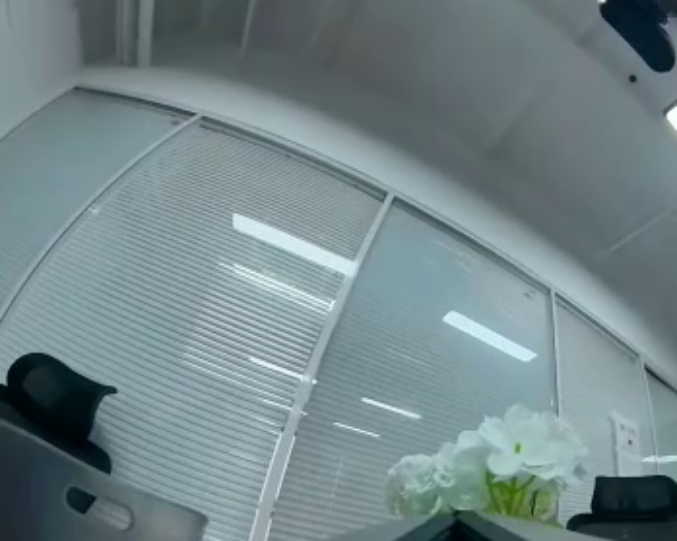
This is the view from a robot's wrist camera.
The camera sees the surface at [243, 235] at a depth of one hundred sixteen centimetres.
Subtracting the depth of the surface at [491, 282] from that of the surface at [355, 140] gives forty-one centimetres.
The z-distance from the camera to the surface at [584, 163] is one hundred eighty-three centimetres.
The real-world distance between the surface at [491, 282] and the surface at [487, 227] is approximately forty-two centimetres.
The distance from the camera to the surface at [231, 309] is ninety-seven centimetres.
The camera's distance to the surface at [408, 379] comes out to ninety-two centimetres.
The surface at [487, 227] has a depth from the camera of one hundred fifty-nine centimetres.
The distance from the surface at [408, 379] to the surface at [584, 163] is two hundred twenty-seven centimetres.
